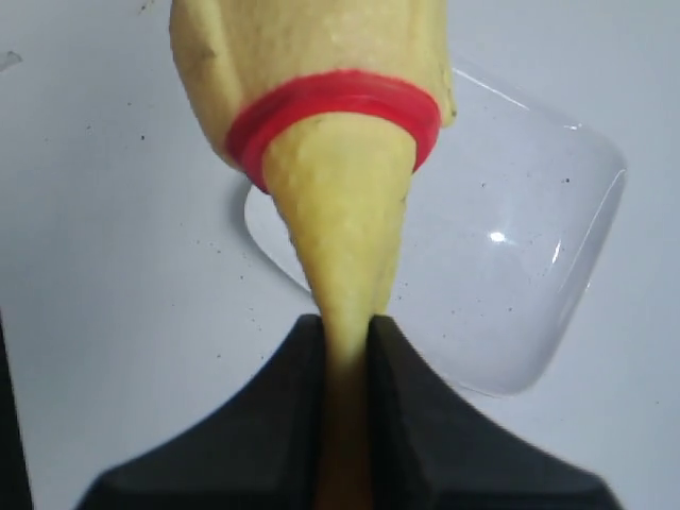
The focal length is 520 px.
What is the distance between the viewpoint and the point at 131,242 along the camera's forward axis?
0.342 m

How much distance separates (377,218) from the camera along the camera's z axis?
11.9cm

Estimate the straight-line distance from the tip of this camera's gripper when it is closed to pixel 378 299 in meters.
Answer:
0.020

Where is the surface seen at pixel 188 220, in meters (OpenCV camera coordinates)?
(-0.101, -0.009, 0.353)

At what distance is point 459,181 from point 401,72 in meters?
0.287

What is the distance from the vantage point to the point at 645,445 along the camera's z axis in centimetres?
36.6

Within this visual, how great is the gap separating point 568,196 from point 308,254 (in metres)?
0.346

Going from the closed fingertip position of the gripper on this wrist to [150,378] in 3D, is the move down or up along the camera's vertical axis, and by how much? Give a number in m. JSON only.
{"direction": "down", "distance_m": 0.053}

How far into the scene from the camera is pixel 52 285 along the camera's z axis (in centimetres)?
32.6

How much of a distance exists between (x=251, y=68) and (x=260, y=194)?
243mm

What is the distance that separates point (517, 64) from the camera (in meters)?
0.445

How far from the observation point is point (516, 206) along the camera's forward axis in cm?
39.8

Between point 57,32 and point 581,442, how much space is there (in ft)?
1.545

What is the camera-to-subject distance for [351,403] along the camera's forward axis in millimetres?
108

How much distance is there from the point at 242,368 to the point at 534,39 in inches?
14.32

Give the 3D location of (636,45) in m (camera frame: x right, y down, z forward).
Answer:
(0.266, -0.169, 0.472)

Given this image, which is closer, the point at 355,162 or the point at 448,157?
the point at 355,162

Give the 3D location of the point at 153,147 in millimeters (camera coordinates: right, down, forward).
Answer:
(-129, -61, 367)

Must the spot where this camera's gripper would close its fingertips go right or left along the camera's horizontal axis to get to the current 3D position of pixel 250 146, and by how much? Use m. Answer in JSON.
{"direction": "left", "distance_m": 0.023}

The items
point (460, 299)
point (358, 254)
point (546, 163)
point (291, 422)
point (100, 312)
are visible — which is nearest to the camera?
point (291, 422)

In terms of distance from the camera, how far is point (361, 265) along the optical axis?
4.56 inches

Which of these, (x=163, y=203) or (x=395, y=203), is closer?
(x=395, y=203)

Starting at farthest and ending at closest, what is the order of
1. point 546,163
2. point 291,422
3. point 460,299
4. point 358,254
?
point 546,163, point 460,299, point 358,254, point 291,422

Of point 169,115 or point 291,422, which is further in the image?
point 169,115

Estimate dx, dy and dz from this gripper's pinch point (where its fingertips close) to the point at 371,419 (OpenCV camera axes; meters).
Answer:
(0.005, 0.003, -0.015)

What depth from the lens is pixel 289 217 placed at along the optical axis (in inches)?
4.80

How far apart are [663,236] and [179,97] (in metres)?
0.392
